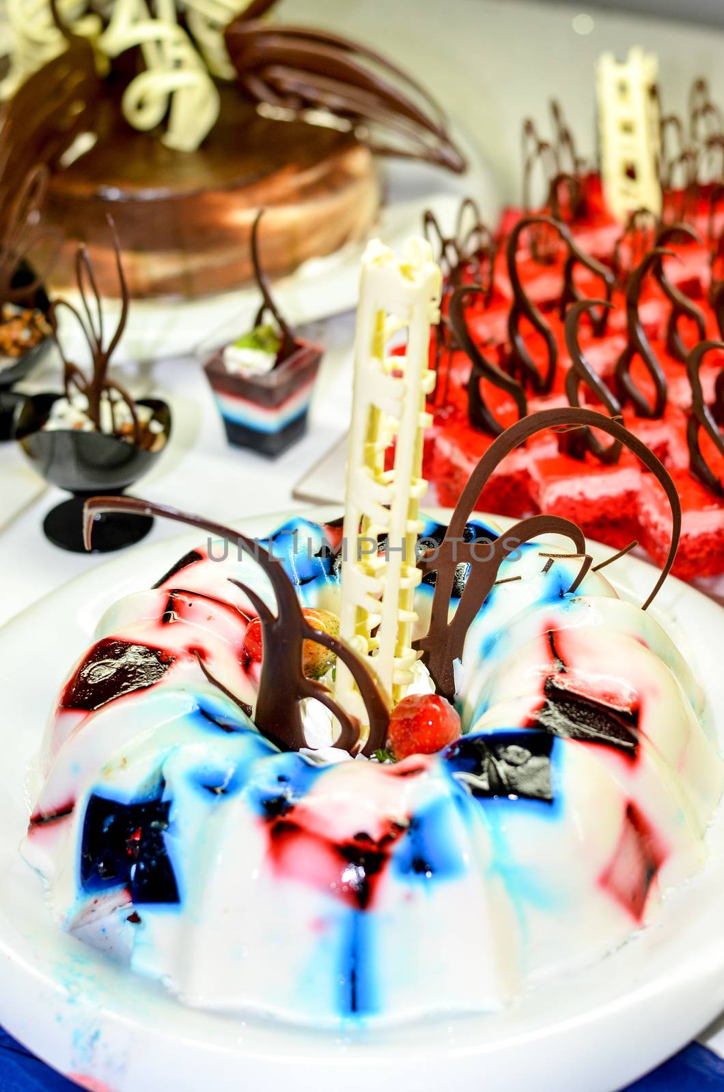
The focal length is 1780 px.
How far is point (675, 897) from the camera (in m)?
0.633
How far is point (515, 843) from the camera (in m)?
0.612
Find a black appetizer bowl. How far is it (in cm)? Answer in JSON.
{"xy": [87, 473], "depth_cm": 84.3}
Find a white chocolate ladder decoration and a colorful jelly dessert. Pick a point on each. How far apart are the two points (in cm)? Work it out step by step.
White chocolate ladder decoration: at (365, 467), depth ≈ 62.8 cm
Colorful jelly dessert: at (263, 377), depth ≈ 90.2 cm
Difference across the image ≈ 7.7 cm
Depth difference = 90.2 - 62.8 = 27.4 cm
Distance = √(difference across the image² + depth difference²) = √(7.7² + 27.4²) = 28.5 cm
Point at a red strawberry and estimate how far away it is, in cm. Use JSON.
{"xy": [422, 725], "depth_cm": 64.8}
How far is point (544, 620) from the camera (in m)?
0.669
